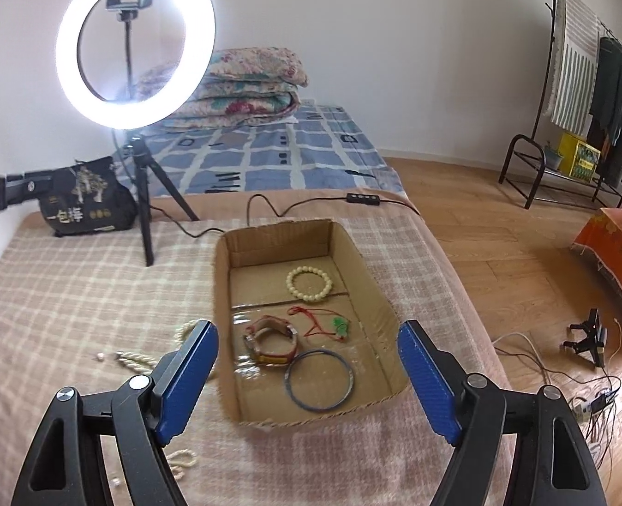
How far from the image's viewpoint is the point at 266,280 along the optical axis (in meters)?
0.381

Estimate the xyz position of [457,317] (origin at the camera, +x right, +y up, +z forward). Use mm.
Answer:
(190, -84, 326)

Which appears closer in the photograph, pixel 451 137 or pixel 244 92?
pixel 244 92

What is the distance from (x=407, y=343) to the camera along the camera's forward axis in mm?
102

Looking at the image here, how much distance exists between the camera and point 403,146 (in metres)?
1.617

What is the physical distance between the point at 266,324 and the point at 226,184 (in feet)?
1.424

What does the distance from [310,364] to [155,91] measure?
1.292 ft

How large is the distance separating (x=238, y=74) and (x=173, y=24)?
0.744m

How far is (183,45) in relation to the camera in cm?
25.0

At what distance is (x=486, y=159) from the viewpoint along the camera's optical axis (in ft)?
5.431

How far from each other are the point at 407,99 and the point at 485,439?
5.701 feet

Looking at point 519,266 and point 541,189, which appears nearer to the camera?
point 519,266

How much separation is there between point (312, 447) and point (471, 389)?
8.52 inches

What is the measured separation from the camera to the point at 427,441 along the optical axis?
22.2 cm

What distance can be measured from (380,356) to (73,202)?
1.960ft

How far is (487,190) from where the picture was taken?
1409 millimetres

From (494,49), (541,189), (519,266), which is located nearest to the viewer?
(519,266)

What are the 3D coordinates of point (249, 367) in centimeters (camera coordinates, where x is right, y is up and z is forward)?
(-6.5, -12.2, 28.2)

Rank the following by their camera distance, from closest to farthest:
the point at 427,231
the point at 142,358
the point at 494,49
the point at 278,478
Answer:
the point at 278,478
the point at 142,358
the point at 427,231
the point at 494,49

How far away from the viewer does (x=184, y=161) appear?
0.749 metres

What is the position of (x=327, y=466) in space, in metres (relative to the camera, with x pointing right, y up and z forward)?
(0.016, -0.196, 0.207)

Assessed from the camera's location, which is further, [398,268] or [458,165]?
[458,165]

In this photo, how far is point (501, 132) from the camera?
1.511 metres
